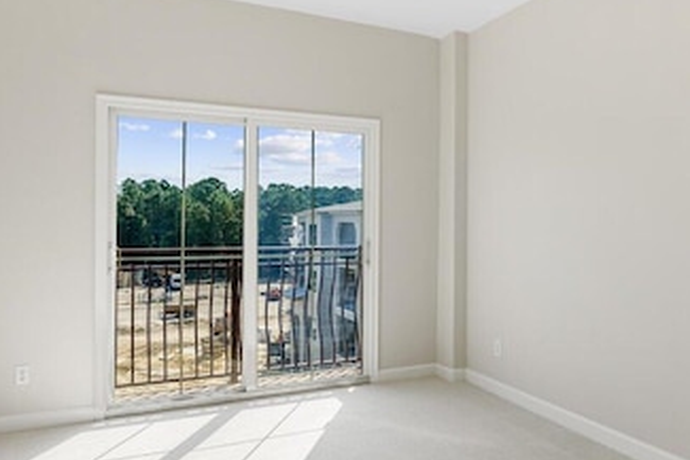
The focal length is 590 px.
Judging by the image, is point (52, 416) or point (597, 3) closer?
point (597, 3)

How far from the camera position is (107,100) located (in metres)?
4.00

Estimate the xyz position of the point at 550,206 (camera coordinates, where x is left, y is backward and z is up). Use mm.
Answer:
(-1321, -3618, 149)

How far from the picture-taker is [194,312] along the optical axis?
443 centimetres

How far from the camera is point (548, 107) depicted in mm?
3636

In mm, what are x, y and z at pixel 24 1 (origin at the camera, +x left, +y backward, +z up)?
(1831, -3848, 1350)

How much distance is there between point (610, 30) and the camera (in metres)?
3.12

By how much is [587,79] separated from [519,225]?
1.10 meters

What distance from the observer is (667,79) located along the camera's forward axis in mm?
2740

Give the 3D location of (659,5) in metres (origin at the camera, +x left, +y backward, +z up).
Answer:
(-1.60, -2.78, 1.15)

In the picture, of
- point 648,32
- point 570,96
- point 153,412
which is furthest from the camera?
point 153,412

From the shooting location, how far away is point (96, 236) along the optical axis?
13.2ft

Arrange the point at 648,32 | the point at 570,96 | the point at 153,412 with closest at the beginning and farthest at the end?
the point at 648,32
the point at 570,96
the point at 153,412

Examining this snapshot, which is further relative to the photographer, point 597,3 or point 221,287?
point 221,287

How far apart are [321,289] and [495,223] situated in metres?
1.43

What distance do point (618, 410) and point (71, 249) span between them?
3.36 m

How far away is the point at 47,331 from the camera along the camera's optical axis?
3.92 meters

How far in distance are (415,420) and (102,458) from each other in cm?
170

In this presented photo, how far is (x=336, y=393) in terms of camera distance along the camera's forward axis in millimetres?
4372

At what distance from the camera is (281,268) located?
4525mm

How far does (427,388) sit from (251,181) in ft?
6.48

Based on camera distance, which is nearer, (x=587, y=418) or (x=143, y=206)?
(x=587, y=418)

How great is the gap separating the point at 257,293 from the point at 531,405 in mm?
2056
